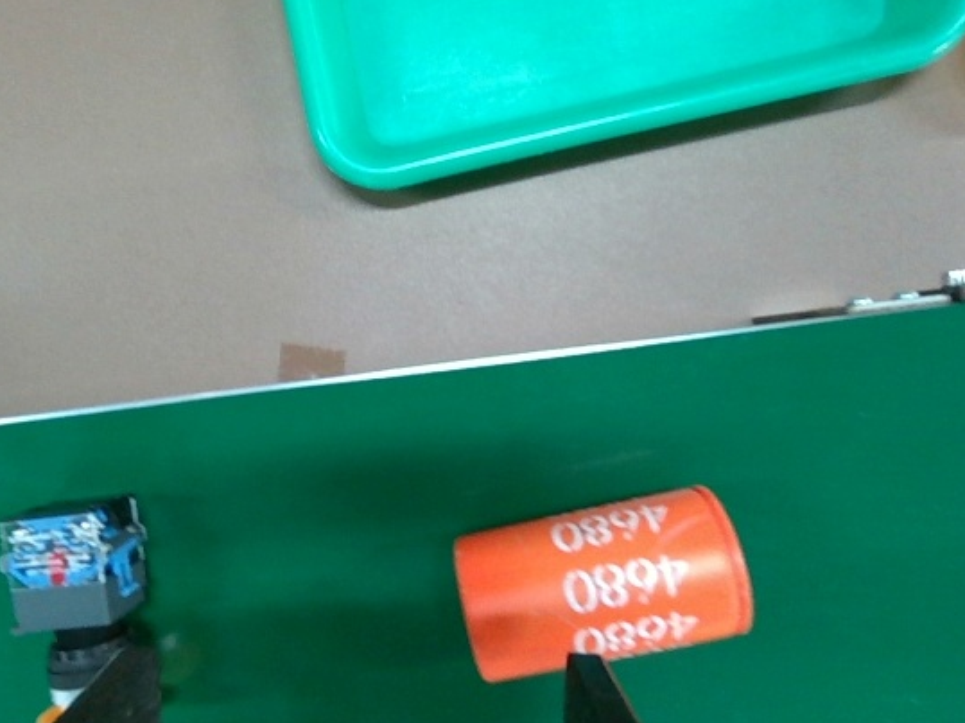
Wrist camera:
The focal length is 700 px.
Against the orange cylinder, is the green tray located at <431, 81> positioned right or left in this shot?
Left.
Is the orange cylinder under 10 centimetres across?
Yes.
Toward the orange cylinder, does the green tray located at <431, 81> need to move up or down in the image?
Down.
